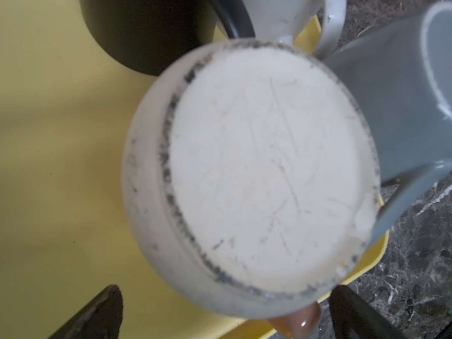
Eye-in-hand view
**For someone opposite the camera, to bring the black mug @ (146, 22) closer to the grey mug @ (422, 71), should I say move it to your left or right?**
left

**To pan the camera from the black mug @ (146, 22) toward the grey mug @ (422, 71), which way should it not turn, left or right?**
left

